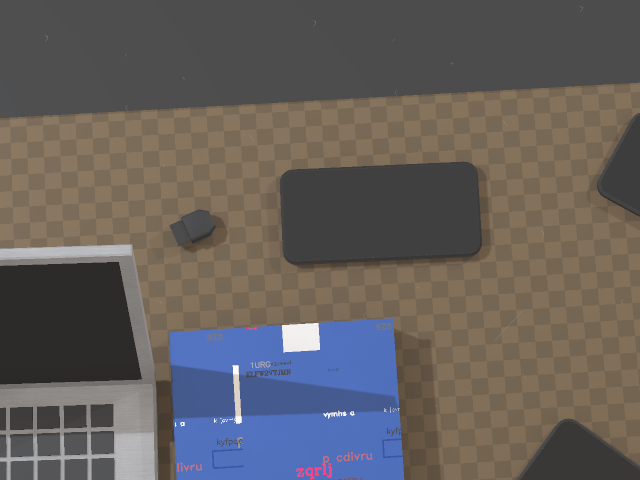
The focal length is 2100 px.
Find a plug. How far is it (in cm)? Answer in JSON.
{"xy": [193, 227], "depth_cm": 151.1}
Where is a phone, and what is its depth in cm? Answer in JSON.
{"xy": [380, 213], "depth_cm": 151.8}
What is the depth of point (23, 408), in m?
1.487
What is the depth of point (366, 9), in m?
2.415
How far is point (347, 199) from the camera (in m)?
1.519
